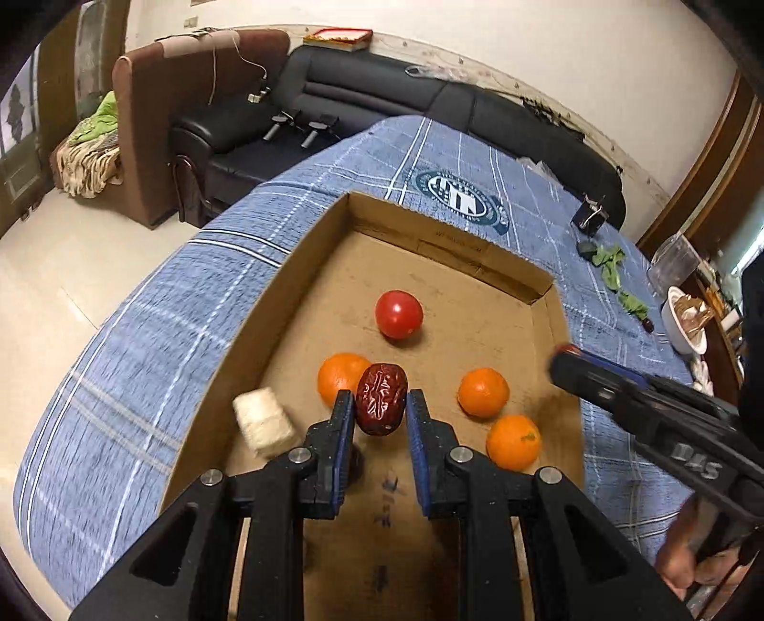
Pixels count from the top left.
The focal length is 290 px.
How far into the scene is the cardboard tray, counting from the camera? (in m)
0.11 meters

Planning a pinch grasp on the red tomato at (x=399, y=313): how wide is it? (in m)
0.03 meters

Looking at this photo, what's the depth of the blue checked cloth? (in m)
0.11 meters

